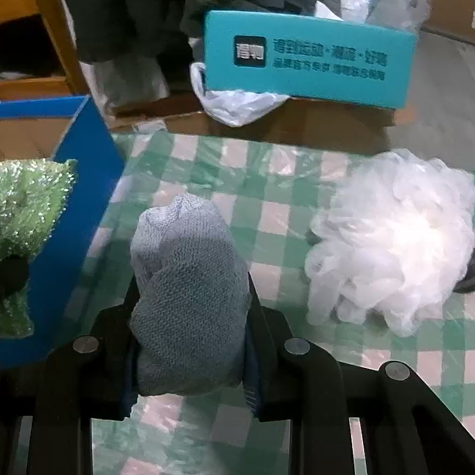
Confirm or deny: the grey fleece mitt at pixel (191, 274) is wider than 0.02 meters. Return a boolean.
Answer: true
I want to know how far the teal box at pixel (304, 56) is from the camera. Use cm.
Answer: Somewhere near 47.1 centimeters.
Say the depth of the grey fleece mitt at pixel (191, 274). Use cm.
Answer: It's 8.7 centimeters away.
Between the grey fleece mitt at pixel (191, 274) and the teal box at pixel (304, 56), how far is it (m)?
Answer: Approximately 0.483 meters.
